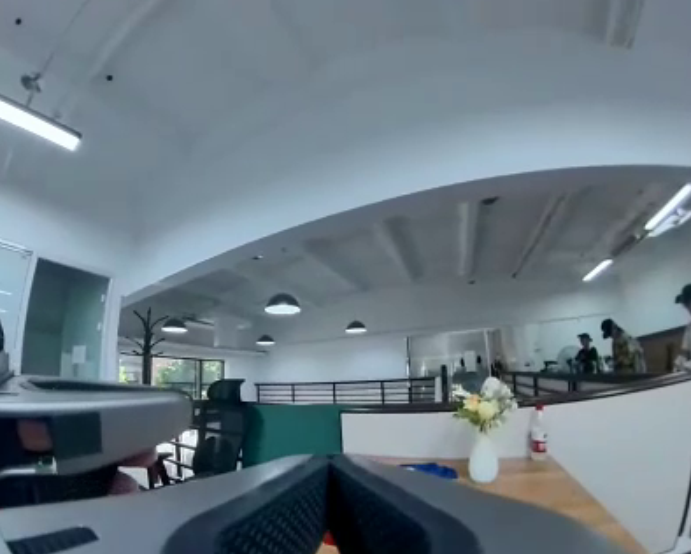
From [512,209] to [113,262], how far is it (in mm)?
5311

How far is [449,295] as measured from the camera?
565.2 cm

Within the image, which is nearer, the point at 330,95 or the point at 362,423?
the point at 362,423

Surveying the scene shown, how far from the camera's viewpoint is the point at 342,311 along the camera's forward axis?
20.445 ft

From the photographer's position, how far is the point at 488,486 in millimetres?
632

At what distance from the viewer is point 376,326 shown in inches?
231.80

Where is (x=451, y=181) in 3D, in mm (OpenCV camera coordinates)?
(570, -529, 1395)

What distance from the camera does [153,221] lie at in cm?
271.0

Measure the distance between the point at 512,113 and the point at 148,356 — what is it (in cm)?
308.3

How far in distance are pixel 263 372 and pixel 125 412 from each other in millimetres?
6620

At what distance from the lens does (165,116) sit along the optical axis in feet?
7.012

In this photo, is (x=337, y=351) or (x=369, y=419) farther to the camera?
(x=337, y=351)

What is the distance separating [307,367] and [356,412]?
517.2 cm

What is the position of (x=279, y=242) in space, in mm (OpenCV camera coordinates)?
(-469, -254, 1890)

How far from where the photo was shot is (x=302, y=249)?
4367mm

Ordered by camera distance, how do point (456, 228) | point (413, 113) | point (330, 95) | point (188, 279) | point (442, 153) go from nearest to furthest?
point (442, 153) < point (413, 113) < point (330, 95) < point (188, 279) < point (456, 228)

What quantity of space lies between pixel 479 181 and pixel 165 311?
5.562m

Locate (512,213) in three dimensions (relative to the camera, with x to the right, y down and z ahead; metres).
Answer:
(2.510, -1.037, 3.708)

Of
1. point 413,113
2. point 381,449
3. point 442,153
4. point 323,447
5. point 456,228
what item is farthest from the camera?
point 456,228

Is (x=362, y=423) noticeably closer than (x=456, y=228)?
Yes

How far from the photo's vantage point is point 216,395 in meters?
1.482

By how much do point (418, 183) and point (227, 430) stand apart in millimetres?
1837

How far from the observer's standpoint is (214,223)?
212.3cm
